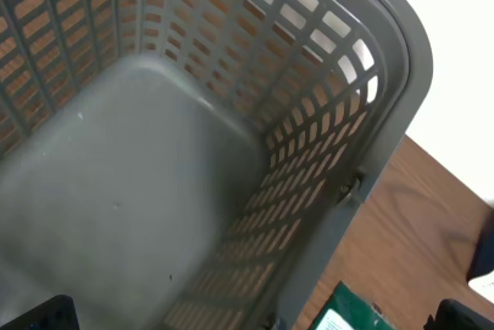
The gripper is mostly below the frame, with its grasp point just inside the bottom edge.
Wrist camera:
Right now, the grey basket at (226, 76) is 409 millimetres from the gripper tips.
